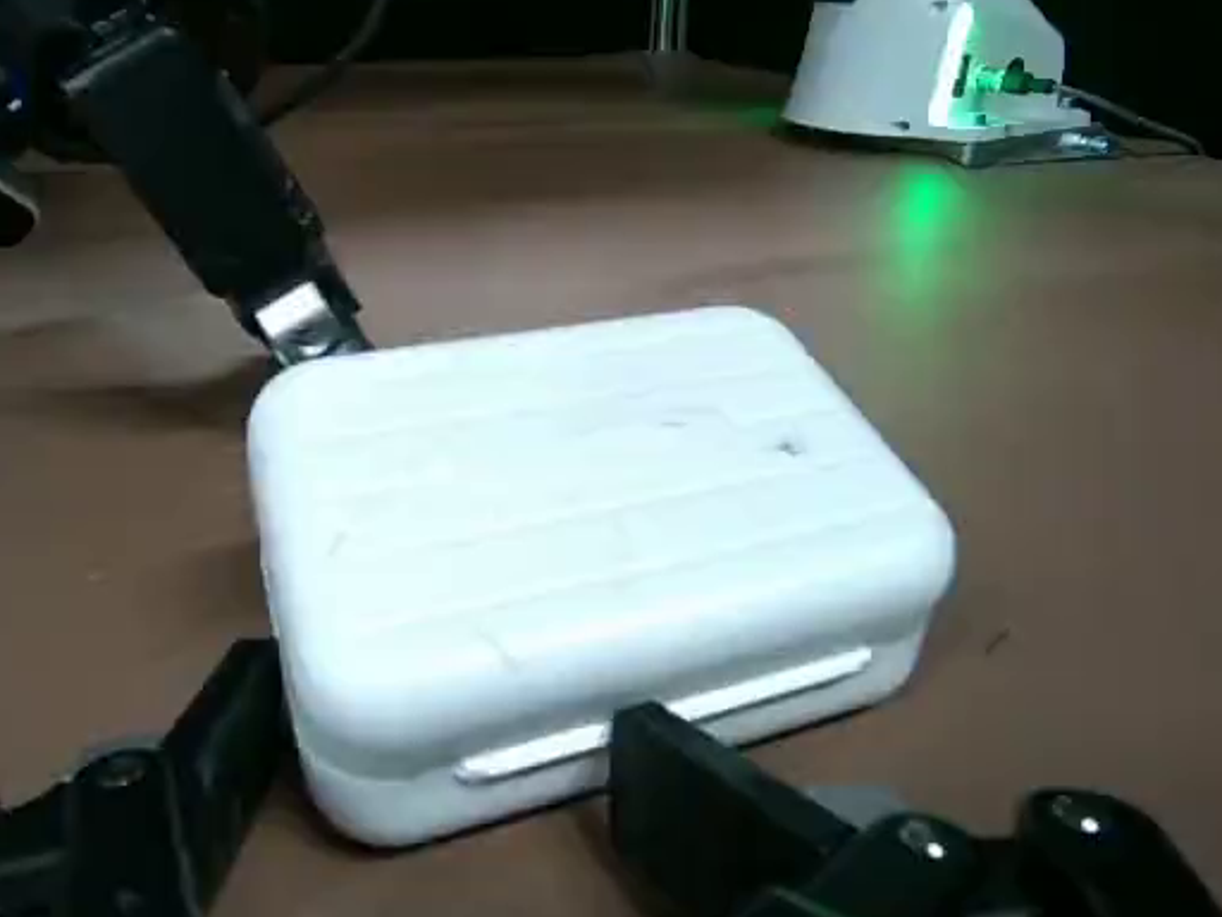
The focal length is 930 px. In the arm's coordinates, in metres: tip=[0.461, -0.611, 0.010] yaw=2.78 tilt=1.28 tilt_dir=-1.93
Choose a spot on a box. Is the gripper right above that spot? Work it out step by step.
Box: pixel (581, 512)
Going straight down, the gripper lands at: (463, 678)
Error right in the picture ≈ 0.019 m
Error up in the picture ≈ -0.002 m
Picture right, in the arm's axes = (cos(yaw), sin(yaw)) = (cos(2.78), sin(2.78)) = (-0.935, 0.354)
Picture up, in the arm's axes = (-sin(yaw), cos(yaw)) = (-0.354, -0.935)
Move = error right * picture right + error up * picture up = 0.019 * (-0.935, 0.354) + (-0.002) * (-0.354, -0.935) = (-0.017, 0.009) m
Target = tip + move = (0.461, -0.611) + (-0.017, 0.009) = (0.444, -0.602) m
Distance to move = sqrt((-0.017)^2 + 0.009^2) = 0.019 m
Lined up (within 0.02 m)? 0.019 < 0.02, so yes
